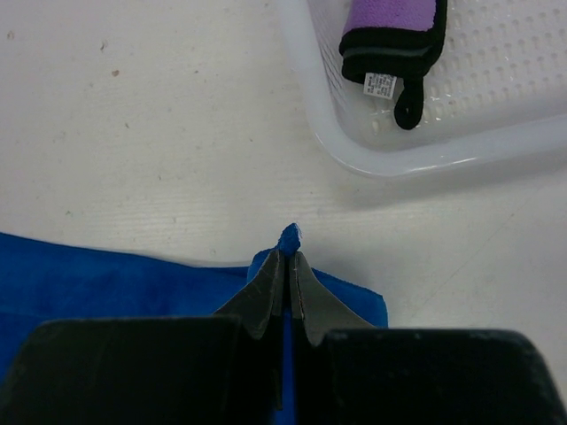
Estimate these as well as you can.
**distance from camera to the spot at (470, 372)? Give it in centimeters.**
3.1 cm

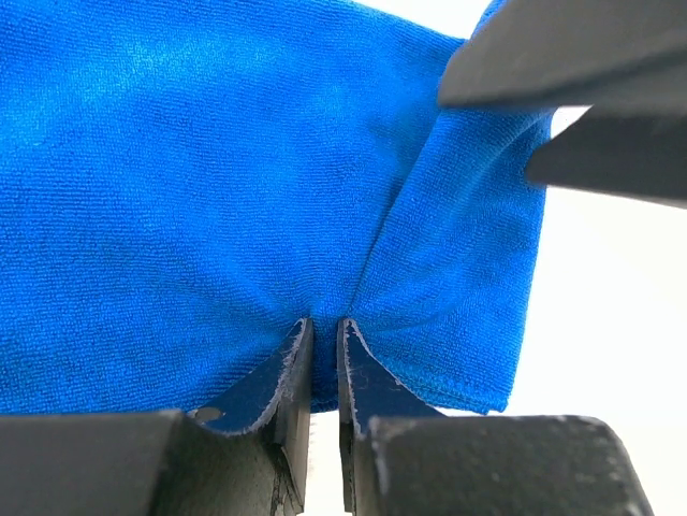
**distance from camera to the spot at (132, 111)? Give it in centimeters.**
12.2 cm

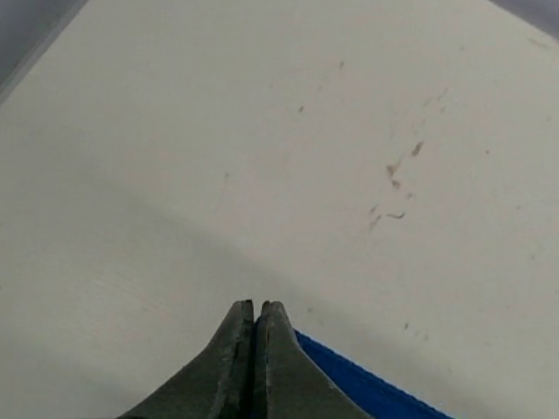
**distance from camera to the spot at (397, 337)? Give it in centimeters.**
41.8 cm

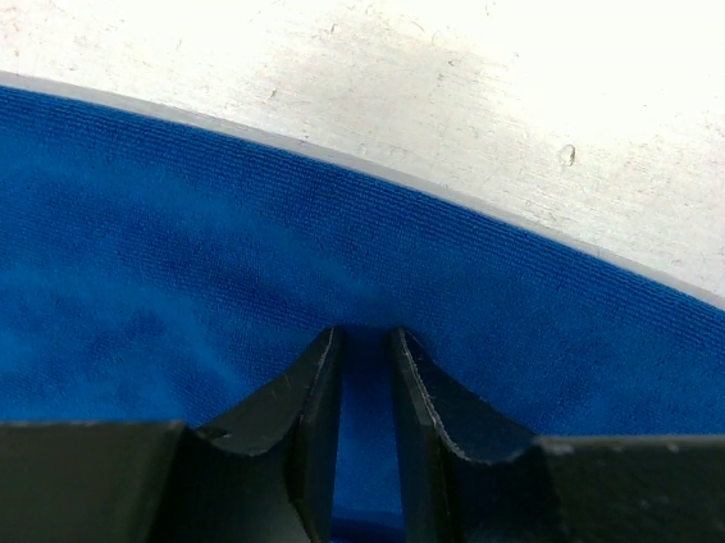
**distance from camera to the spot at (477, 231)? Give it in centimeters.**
13.5 cm

